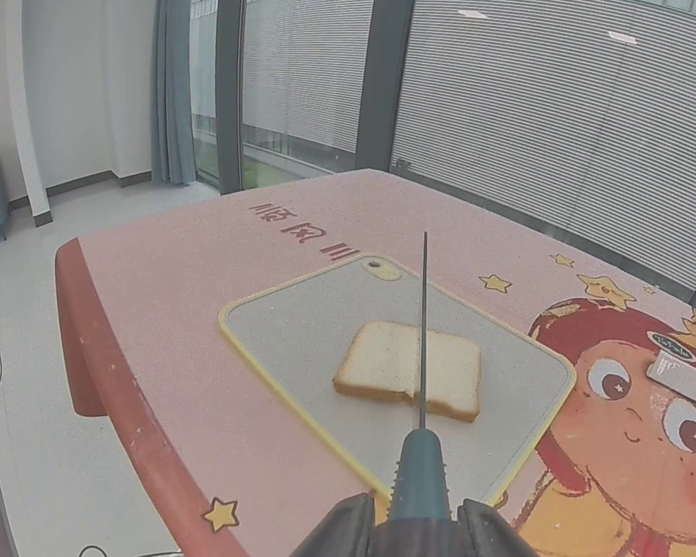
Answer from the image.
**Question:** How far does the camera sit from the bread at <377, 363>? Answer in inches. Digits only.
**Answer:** 9.9

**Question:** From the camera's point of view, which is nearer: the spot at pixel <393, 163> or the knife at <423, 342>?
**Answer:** knife at <423, 342>

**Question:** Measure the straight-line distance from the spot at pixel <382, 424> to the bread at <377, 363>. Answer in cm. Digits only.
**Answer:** 4.7

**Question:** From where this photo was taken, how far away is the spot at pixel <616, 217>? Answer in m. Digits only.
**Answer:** 1.000

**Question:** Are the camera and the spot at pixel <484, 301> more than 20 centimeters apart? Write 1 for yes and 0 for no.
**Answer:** 1

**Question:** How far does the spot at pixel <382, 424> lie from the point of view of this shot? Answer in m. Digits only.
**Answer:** 0.218

